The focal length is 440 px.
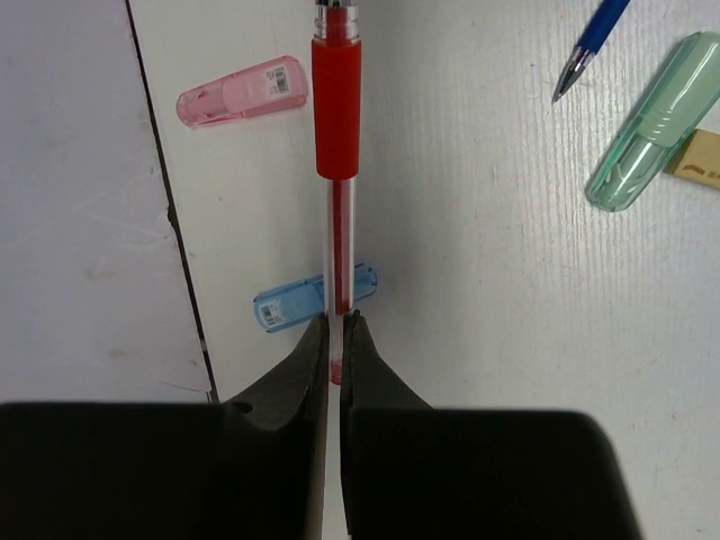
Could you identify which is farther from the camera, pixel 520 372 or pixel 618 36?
pixel 520 372

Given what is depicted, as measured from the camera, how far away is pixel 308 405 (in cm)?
7.8

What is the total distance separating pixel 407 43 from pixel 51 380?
1.279 ft

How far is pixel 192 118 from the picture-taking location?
271 mm

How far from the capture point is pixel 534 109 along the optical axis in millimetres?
227

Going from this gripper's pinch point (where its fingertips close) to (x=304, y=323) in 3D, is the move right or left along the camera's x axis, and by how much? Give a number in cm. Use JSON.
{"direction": "left", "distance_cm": 3.1}

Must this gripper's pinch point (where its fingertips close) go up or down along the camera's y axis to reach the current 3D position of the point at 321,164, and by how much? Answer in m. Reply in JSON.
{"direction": "up", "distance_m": 0.042}

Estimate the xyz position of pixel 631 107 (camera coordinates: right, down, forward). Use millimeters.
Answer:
(134, -83, 215)

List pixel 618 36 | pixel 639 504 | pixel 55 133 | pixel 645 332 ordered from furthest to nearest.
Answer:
pixel 55 133 > pixel 639 504 > pixel 645 332 > pixel 618 36

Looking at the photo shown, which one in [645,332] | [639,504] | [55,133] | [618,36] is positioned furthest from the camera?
[55,133]

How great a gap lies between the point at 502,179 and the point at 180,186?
0.205 m

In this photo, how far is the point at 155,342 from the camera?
0.331 metres

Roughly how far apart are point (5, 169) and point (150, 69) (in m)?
0.152

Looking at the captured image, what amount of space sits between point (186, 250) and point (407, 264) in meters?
0.155

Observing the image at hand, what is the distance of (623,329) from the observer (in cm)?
24.3

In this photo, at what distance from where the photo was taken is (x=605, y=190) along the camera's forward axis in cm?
22.0

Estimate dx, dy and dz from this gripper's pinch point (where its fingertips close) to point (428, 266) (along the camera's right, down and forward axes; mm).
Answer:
(47, -23, 114)

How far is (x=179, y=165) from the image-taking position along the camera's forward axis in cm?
28.9

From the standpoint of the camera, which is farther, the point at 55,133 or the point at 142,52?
the point at 55,133

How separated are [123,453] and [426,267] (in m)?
0.239

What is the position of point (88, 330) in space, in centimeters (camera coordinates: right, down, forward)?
(-21.6, 4.3, 34.7)

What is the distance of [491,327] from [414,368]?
0.055 metres

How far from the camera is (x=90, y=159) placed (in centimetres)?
30.4

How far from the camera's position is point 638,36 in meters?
0.207

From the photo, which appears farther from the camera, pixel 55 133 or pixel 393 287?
pixel 55 133

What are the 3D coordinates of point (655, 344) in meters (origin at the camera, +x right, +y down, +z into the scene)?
(0.163, 0.038, 0.241)

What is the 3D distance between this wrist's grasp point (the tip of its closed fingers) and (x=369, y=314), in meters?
0.132
